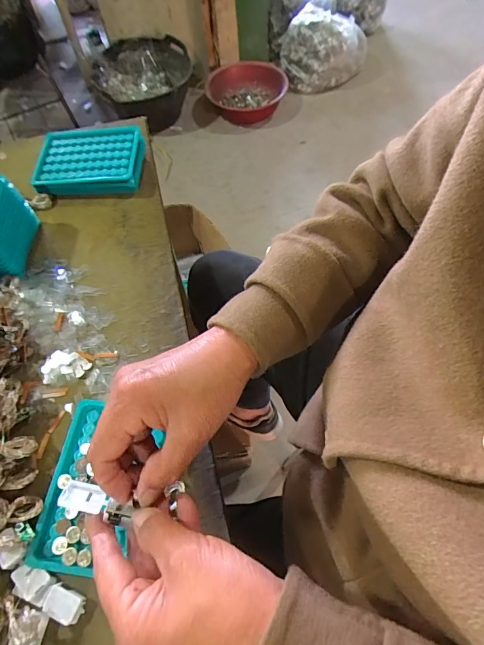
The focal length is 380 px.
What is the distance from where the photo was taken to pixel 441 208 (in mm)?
188

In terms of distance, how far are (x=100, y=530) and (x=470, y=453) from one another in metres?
0.216

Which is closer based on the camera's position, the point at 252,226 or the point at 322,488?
the point at 322,488

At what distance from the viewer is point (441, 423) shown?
0.652 ft

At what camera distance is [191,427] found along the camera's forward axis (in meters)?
0.238

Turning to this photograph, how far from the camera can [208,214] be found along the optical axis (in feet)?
4.719

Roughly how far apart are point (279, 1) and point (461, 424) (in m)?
2.174

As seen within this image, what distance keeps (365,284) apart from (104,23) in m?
1.994

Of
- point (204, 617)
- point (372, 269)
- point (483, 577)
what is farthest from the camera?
point (372, 269)

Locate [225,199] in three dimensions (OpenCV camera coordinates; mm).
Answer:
(-64, -472, 1455)

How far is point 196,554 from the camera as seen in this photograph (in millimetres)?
202

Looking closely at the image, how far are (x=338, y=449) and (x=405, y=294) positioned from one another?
0.097 metres

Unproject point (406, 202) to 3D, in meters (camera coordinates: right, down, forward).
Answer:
(0.119, -0.087, 0.274)

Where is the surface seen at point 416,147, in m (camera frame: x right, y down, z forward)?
(0.125, -0.125, 0.271)

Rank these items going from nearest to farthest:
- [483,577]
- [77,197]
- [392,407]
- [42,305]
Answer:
1. [483,577]
2. [392,407]
3. [42,305]
4. [77,197]

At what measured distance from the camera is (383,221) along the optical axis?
0.303 metres

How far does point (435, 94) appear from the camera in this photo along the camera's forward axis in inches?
77.60

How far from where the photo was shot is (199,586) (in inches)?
7.44

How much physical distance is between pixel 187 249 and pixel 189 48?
43.80 inches

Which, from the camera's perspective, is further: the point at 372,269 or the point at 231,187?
the point at 231,187

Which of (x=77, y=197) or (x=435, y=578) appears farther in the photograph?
(x=77, y=197)

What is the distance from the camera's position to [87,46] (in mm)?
1571
